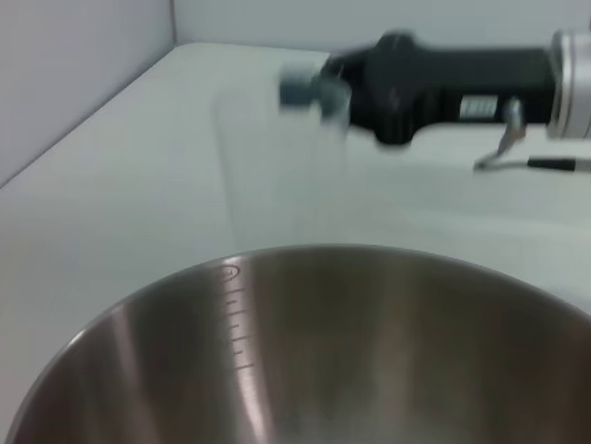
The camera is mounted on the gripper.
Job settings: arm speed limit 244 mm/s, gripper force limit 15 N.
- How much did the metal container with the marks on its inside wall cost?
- The photo can't show what the metal container cost.
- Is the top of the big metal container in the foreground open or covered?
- Open
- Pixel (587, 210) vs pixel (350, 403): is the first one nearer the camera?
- No
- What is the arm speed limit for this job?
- The arm speed limit is 244 mm/s.
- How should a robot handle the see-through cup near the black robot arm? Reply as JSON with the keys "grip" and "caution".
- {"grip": "hold gently by the side or rim", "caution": "avoid squeezing hard, as it may crack or bend"}
